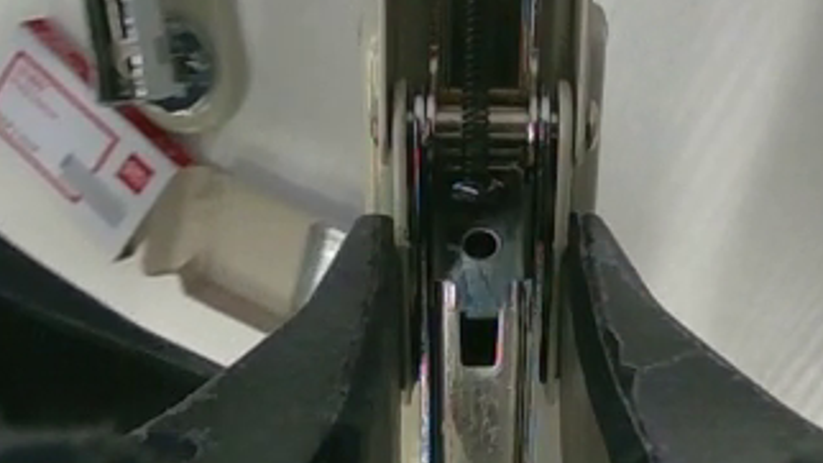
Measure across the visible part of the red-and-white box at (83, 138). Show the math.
True size ≈ 6.5 cm
Opposite edges: (1, 61), (151, 203)
Size in the image = √((151 - 1)² + (203 - 61)²) = 207 px
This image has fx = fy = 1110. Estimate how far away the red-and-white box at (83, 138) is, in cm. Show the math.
Depth = focal length × true size / size in the image = 1110 × 6.5 / 207 = 34.9 cm
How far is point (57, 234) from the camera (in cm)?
35.4
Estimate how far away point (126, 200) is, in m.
0.328
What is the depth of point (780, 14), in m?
0.271
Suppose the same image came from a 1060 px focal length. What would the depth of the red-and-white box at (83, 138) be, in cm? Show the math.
Depth = focal length × true size / size in the image = 1060 × 6.5 / 207 = 33.3 cm
